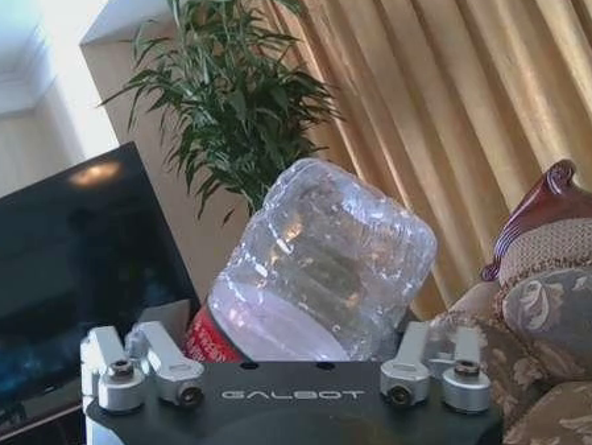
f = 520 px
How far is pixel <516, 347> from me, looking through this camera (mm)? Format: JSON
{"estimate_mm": 1424}

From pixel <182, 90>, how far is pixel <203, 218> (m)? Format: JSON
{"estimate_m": 0.94}

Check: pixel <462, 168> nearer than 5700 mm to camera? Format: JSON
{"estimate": true}

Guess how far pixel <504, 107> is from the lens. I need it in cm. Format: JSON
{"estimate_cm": 212}

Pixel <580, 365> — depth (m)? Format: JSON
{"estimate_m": 1.32}

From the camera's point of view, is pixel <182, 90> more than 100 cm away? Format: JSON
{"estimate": true}

